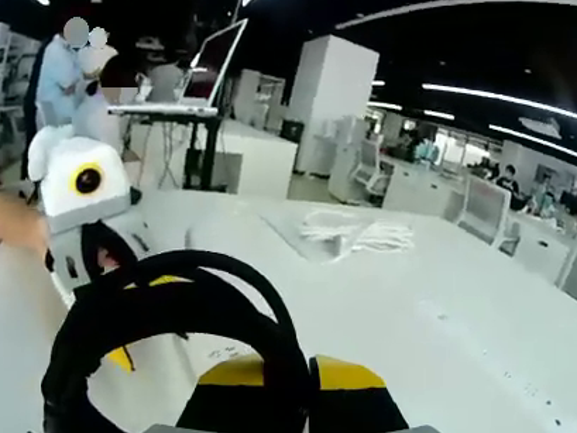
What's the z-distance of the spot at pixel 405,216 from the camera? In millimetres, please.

Maybe 913 millimetres.

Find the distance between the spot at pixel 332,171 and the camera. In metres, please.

I'd estimate 4.239 metres.

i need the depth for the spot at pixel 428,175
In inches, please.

The depth is 108.0 inches.

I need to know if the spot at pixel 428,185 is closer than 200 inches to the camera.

Yes.

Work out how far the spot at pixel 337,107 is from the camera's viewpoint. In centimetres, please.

Approximately 449.9 centimetres.

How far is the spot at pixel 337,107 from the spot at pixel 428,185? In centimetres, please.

Somewhere around 245.7 centimetres.

